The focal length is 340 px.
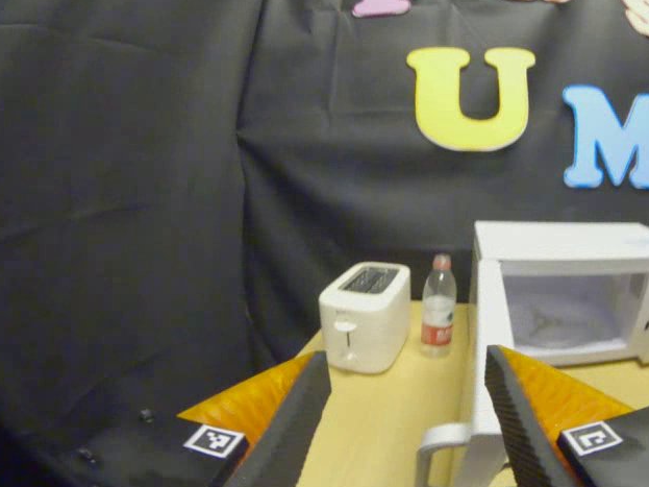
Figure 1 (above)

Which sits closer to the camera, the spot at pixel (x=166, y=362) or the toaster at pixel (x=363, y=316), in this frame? The toaster at pixel (x=363, y=316)
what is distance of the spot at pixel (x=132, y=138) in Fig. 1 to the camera Around 62.0cm
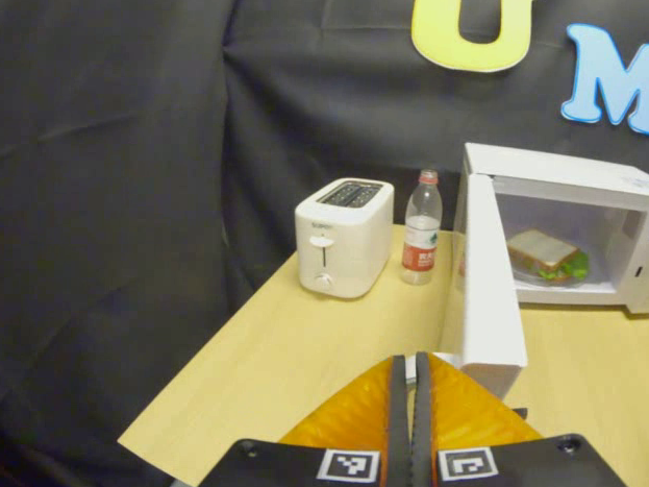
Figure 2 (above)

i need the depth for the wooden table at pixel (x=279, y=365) Around 43.8cm
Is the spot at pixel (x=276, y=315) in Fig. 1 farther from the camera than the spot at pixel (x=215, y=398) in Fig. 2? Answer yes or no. Yes
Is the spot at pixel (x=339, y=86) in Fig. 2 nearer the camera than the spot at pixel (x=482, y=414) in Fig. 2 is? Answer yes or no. No
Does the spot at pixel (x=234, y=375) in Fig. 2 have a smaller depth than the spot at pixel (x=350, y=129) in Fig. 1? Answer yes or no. Yes
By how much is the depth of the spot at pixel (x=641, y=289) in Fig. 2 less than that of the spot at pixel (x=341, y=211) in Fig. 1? 48.4cm
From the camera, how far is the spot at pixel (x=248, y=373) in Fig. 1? Around 104.1cm
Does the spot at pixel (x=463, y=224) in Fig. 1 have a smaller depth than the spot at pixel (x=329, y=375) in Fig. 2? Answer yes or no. No
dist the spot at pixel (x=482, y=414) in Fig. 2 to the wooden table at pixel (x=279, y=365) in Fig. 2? Around 39.1cm
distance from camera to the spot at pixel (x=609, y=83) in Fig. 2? Around 53.2cm
